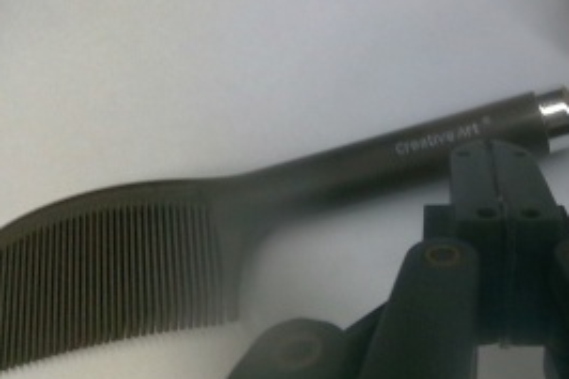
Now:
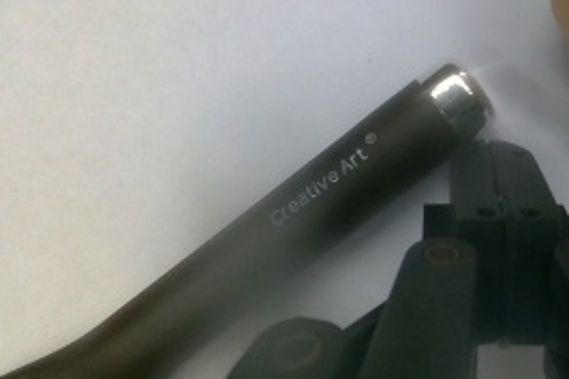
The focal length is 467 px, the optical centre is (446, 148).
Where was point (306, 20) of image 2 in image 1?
out of view
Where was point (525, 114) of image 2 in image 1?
[551, 45]
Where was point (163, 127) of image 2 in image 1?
[283, 61]
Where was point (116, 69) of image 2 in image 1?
[249, 23]
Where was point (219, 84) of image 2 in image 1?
[325, 31]
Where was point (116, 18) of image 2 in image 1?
out of view
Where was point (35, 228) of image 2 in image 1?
[187, 131]
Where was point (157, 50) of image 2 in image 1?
[280, 9]
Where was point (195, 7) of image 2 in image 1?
out of view
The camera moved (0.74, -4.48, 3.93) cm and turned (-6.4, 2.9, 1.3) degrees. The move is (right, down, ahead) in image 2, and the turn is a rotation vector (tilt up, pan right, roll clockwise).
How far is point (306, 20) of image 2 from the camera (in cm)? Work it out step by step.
In image 1: out of view, so can't triangulate
Estimated depth ≈ 12.9 cm
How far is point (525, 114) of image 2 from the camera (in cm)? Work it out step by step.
In image 1: (551, 45)
Lens distortion: small
Corrected for the turn = (551, 45) rotated by (6.4, -2.9, -1.3) degrees = (526, -12)
Shift in y = -12 - 114 = -126 px
Pixels from centre = -12 - 148 = -160 px
Depth = (focal length * move down - pixels from centre * move ahead) / shift = (467 * (-4.48) - (-160) * 3.93) / (-126) = (-2092.16 - (-628.8)) / (-126) = -1463.36 / (-126) = 11.6 cm
